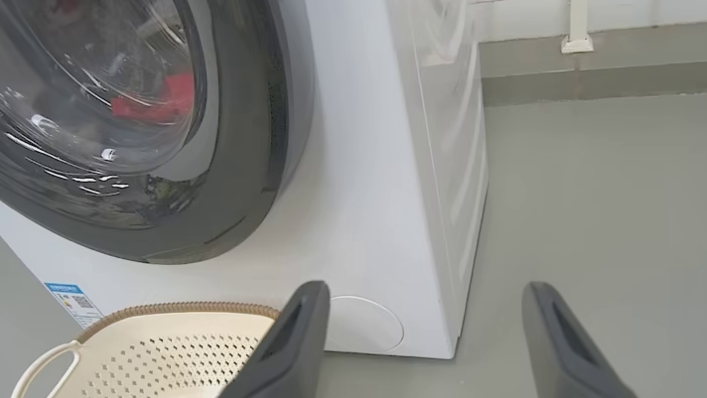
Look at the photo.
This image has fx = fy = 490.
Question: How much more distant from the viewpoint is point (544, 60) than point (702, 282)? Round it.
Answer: around 47 centimeters

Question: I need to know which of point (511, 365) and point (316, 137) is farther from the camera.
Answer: point (511, 365)

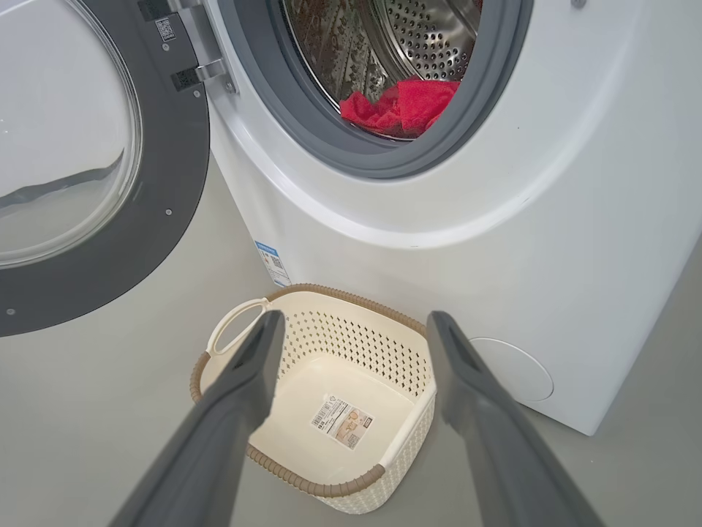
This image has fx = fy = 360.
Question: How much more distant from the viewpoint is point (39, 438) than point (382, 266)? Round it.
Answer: around 10 centimeters

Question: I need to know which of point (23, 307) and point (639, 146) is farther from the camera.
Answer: point (23, 307)

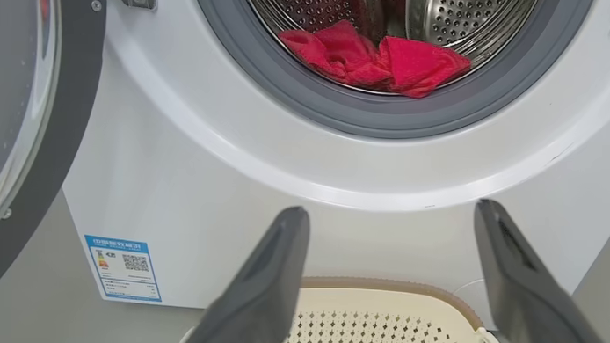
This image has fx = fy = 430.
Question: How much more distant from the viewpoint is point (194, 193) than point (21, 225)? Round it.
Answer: around 12 centimeters

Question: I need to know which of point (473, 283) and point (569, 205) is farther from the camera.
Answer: point (473, 283)

